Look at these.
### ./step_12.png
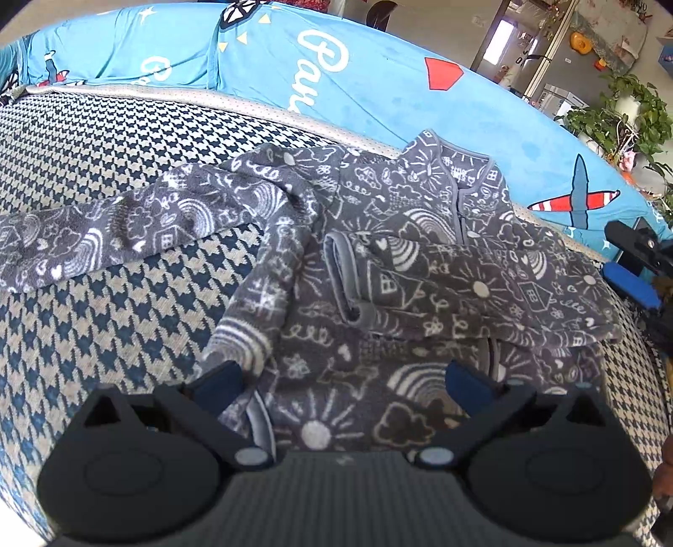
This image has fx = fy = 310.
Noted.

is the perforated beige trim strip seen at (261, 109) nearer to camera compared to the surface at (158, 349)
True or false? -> false
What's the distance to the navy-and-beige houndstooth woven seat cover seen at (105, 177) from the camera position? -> 249 mm
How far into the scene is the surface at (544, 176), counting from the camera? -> 402 mm
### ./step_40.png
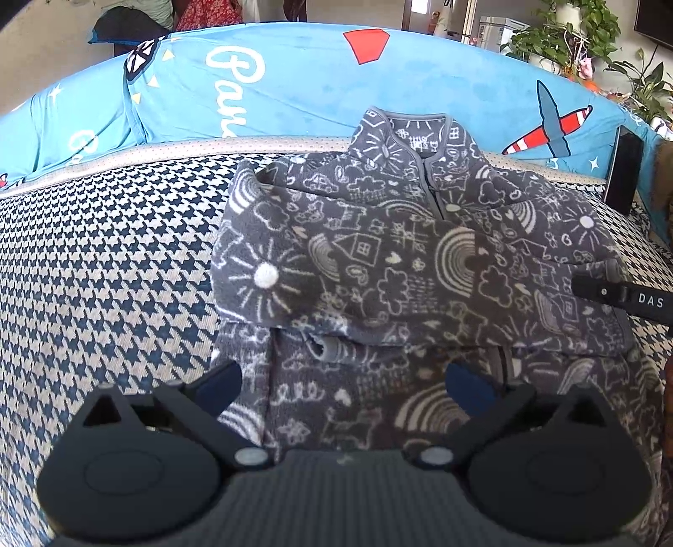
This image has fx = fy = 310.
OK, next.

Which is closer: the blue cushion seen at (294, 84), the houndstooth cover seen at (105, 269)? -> the houndstooth cover
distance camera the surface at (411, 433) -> 157 mm
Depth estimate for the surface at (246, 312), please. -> 192 mm
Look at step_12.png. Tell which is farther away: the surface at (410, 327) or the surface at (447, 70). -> the surface at (447, 70)
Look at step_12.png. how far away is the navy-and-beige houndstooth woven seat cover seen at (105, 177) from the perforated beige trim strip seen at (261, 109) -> 233 mm
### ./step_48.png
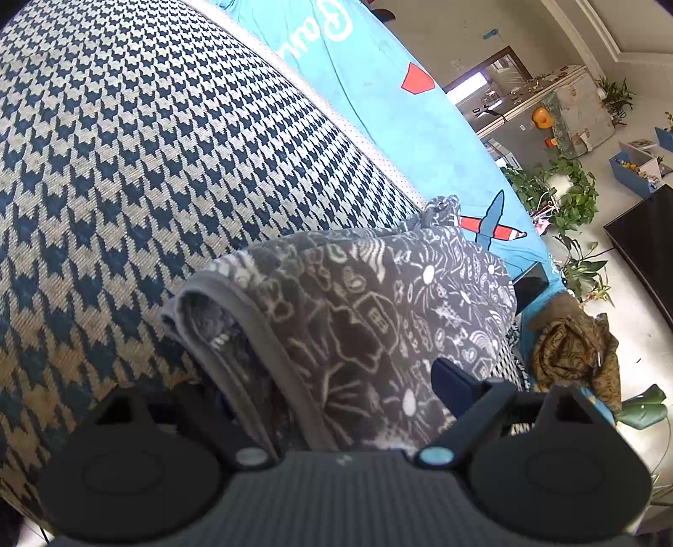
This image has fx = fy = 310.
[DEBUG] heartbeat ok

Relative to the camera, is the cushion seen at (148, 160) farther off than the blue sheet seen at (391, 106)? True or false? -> false
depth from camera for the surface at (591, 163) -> 1592 mm
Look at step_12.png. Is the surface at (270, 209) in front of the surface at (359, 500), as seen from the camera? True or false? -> false
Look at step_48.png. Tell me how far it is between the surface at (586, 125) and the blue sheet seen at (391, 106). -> 2329 mm
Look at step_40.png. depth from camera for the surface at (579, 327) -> 196 mm
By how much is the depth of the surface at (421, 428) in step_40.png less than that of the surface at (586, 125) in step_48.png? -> 1439 mm
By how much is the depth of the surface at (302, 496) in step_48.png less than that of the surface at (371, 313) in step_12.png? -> 161 mm
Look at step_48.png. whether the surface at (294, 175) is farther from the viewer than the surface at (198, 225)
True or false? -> true
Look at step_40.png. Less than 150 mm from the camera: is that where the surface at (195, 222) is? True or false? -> false
